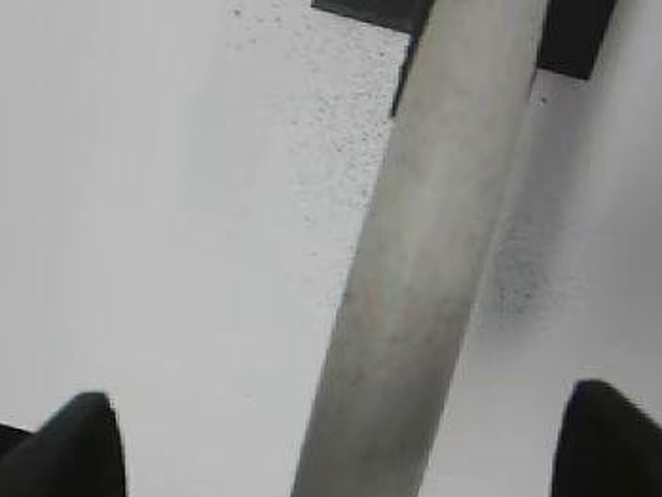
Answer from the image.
In camera coordinates, the spot at (200, 255) has a depth of 0.285 m.
The handle at (431, 249) lies at roughly 0.123 m from the camera.
The range from the camera to the spot at (247, 48) is 0.262 m.
Taking depth into account, the spot at (359, 90) and the handle at (431, 249) are 0.146 m apart.
The spot at (452, 473) sits 0.301 m from the camera.
Along the camera's viewing axis, the spot at (359, 90) is 0.262 m out.
The spot at (247, 245) lies at roughly 0.282 m from the camera.
